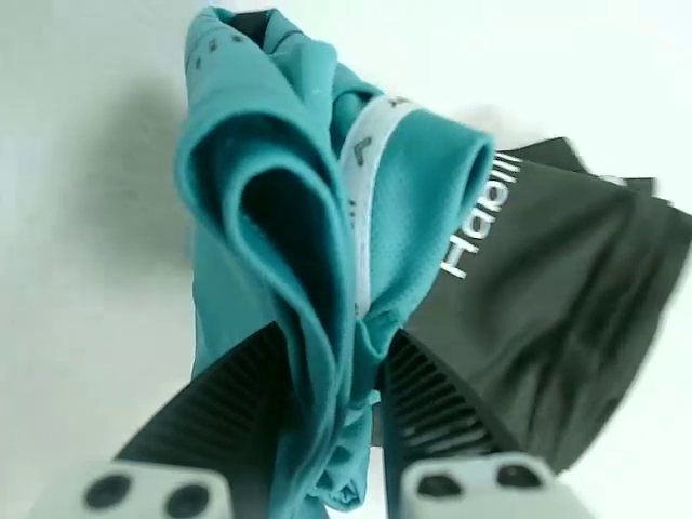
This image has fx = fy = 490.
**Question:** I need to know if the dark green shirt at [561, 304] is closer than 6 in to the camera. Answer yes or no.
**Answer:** No.

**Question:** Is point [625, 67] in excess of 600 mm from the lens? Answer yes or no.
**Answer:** No.

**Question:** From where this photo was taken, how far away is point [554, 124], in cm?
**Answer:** 29.8 cm.

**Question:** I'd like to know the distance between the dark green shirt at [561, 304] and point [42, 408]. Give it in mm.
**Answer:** 267 mm.

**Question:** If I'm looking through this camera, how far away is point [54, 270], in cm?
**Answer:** 24.7 cm.

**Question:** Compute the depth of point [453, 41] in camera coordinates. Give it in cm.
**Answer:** 28.2 cm.

